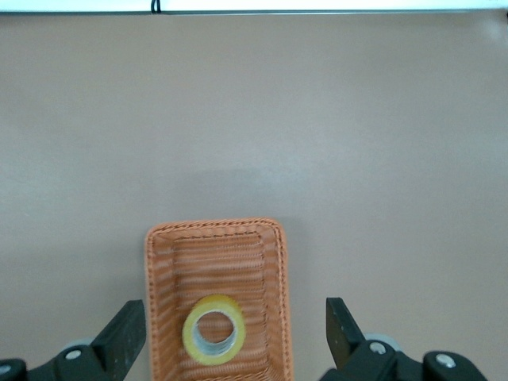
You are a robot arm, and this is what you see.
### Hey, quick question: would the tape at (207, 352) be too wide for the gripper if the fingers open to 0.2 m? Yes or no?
No.

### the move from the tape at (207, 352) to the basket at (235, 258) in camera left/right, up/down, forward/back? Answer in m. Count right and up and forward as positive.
(0.049, 0.166, 0.028)

